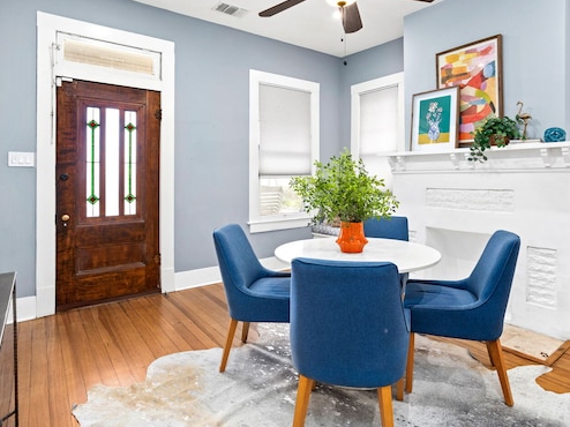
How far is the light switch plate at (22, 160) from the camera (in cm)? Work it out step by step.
Edge pixels: (7, 159), (35, 159)
True size ≈ 23.3 cm
Size in the image = 35 − 7 = 28 px
Focal length ≈ 380 px
Distance = focal length × true size / size in the image = 380 × 23.3 / 28 = 316.2 cm
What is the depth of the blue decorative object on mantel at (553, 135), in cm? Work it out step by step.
Edge pixels: (543, 135), (566, 135)
True size ≈ 17.8 cm
Size in the image = 566 − 543 = 23 px
Distance = focal length × true size / size in the image = 380 × 17.8 / 23 = 294.1 cm
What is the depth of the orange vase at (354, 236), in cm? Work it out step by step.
Edge pixels: (352, 221), (352, 254)
True size ≈ 19.4 cm
Size in the image = 254 − 221 = 33 px
Distance = focal length × true size / size in the image = 380 × 19.4 / 33 = 223.4 cm
